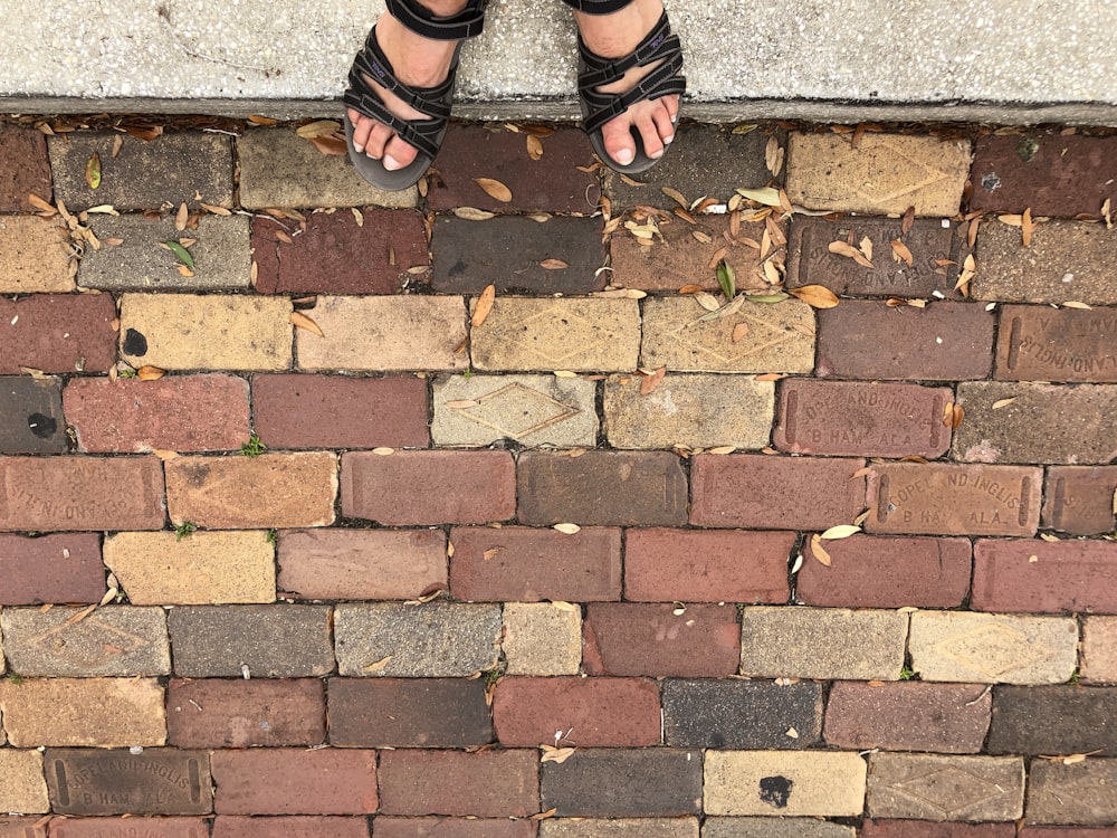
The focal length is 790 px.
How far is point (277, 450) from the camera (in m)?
1.000
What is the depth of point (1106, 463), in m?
1.002
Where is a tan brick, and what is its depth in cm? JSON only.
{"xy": [877, 172], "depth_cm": 94.3}
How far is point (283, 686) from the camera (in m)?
1.049
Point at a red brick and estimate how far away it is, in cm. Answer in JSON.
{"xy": [159, 412], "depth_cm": 98.7}
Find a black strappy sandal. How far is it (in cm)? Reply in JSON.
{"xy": [624, 101], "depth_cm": 83.3}
